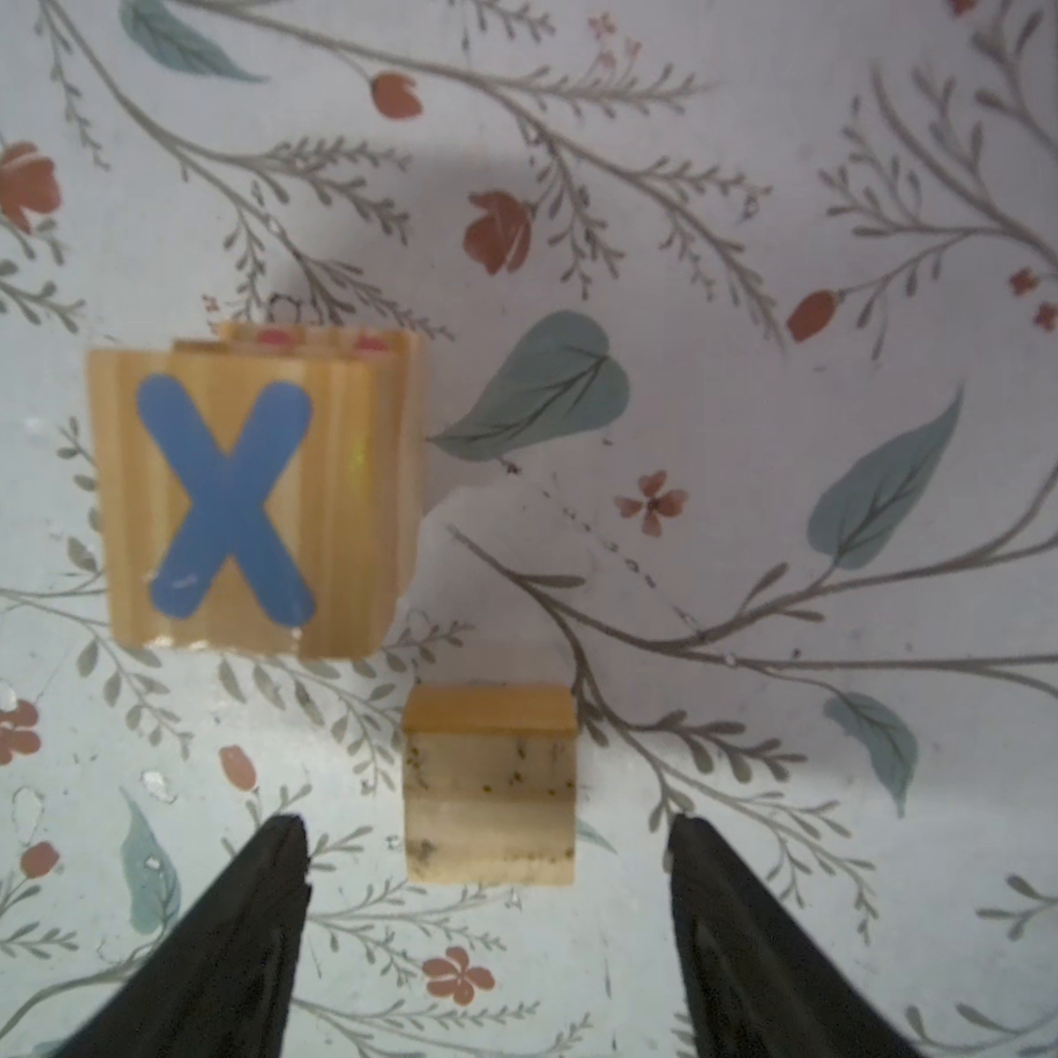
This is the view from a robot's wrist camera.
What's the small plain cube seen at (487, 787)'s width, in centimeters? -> Looks like 2.9 cm.
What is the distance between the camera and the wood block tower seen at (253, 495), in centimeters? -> About 6.1 cm.
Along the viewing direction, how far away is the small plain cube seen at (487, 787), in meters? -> About 0.099 m.
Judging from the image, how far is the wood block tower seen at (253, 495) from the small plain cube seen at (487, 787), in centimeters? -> That's roughly 6.4 cm.
